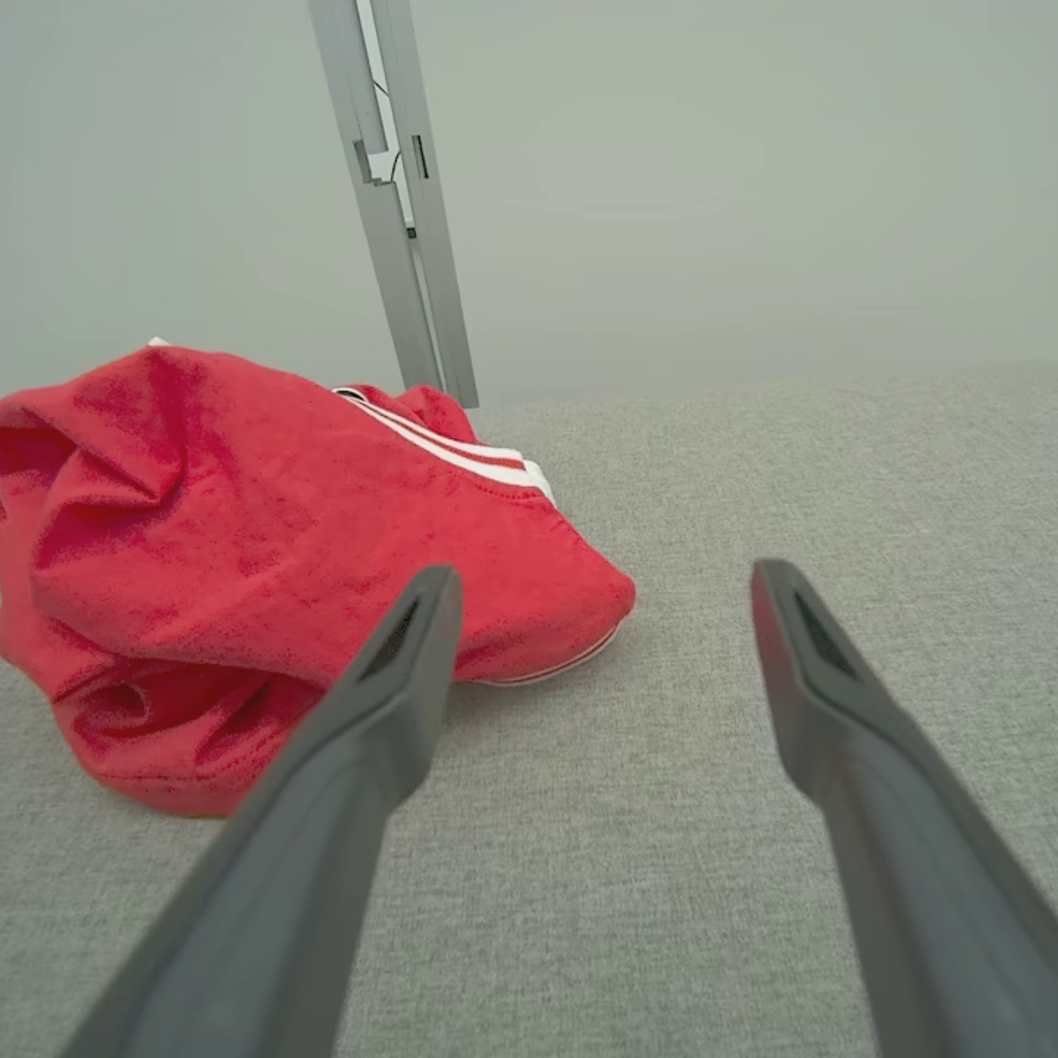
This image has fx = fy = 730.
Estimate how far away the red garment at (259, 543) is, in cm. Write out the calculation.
Physical span ≈ 15.3 cm
Edges: (2, 654), (485, 447)
Span in the image = √((485 - 2)² + (654 - 447)²) = 525 px
Depth = focal length · physical span / span in the image = 730 · 15.3 / 525 = 21.3 cm
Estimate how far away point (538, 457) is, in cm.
37.8
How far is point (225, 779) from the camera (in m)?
0.205
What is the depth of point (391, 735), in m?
0.080
